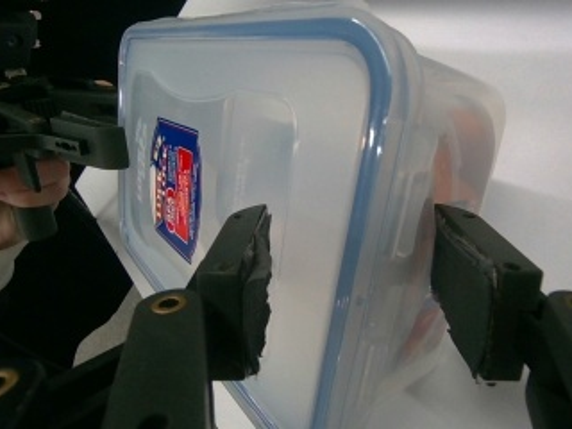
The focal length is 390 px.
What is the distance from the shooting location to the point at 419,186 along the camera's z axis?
0.284 ft

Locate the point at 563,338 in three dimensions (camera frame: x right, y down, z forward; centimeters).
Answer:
(4.2, 1.9, 5.5)

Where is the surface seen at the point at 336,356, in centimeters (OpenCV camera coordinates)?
(1.2, 3.3, 8.9)

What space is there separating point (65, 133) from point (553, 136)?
0.231 metres

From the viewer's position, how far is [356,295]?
0.276 ft

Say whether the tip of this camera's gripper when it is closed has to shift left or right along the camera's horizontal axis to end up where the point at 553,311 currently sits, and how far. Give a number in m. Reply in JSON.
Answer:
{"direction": "right", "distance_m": 0.026}

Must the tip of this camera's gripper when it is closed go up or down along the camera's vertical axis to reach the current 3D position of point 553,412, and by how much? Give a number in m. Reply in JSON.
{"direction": "down", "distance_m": 0.025}

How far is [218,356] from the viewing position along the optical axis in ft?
0.241

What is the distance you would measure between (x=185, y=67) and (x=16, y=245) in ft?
0.777

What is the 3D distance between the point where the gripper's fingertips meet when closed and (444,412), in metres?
0.089

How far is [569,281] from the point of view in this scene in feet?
0.432

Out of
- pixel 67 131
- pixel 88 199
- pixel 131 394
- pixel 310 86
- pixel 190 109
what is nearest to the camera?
pixel 131 394

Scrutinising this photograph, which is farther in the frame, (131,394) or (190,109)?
(190,109)

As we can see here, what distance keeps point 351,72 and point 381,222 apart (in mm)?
33

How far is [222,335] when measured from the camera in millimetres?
72

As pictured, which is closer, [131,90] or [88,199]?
[131,90]

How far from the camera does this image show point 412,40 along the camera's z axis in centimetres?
22.2

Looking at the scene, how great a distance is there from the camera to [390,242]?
8.5cm

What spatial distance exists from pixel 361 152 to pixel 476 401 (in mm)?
116

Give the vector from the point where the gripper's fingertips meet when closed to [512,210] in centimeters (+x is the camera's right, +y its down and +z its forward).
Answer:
(7.5, -0.8, 4.2)

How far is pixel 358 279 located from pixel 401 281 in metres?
0.015

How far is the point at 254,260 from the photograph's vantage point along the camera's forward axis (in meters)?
0.080

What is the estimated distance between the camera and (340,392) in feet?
0.296

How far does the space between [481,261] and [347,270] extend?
0.027 m

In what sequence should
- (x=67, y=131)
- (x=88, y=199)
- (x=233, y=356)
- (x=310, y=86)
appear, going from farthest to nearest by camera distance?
(x=88, y=199) → (x=67, y=131) → (x=310, y=86) → (x=233, y=356)

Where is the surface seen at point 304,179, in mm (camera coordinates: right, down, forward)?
(5, -9, 99)

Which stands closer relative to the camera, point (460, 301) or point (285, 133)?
point (460, 301)
